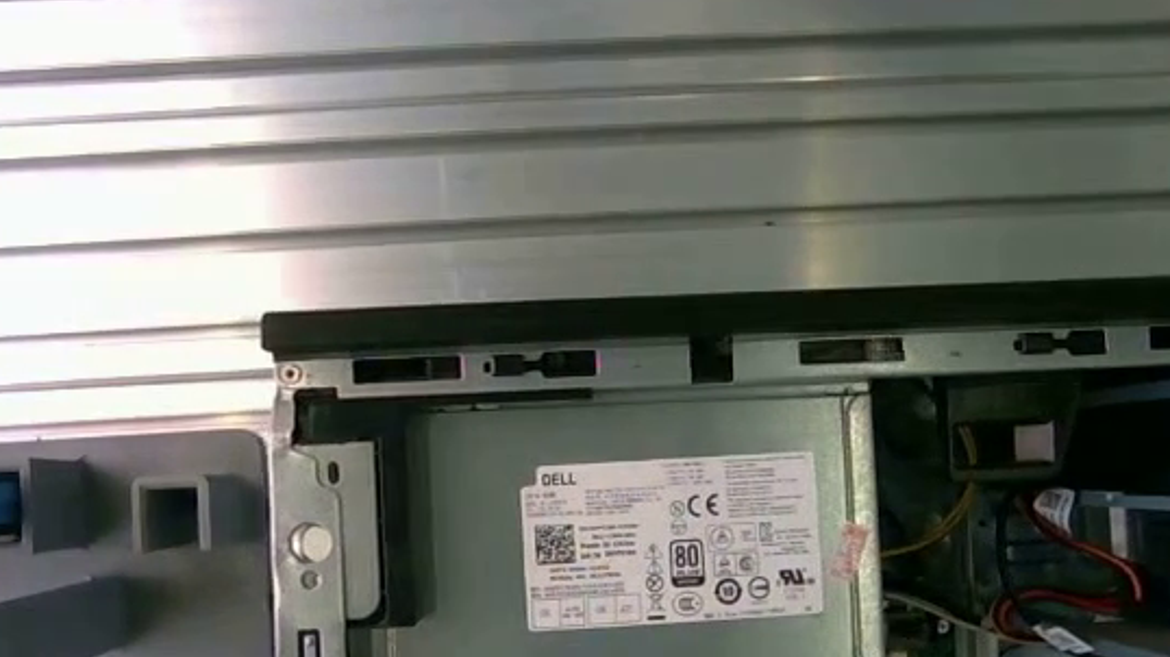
Q: If you measured the white sticker with a tape, what would you get along its longest side? (Unit: metres) Use a full sentence.
A: The real-world length of the white sticker comes to approximately 0.076 metres.
Q: I'm about to grab the white sticker. How wide is it? (Unit: metres) Use a full sentence.
A: To grasp the white sticker, the gripper must open about 0.042 metres.
